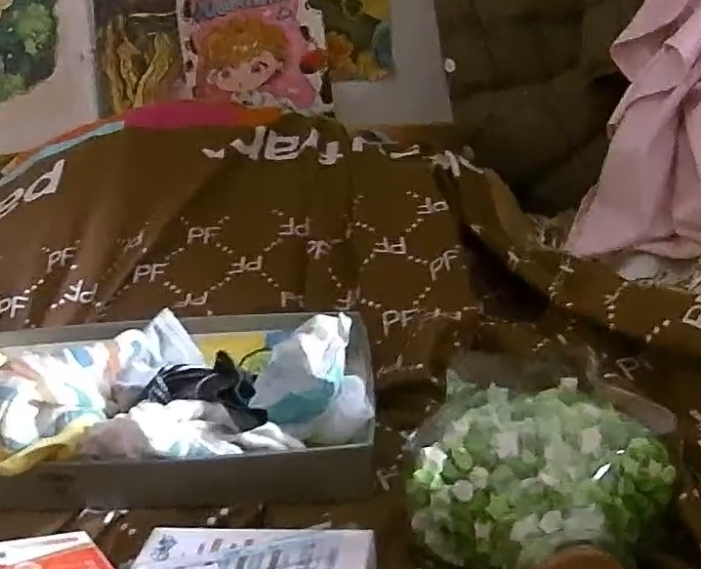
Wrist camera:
- grey tray in view: yes
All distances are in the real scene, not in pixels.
- straight-line distance point 346,13 to point 144,426: 107.3 cm
- 3D distance between point 657,157 and point 334,399: 36.8 cm
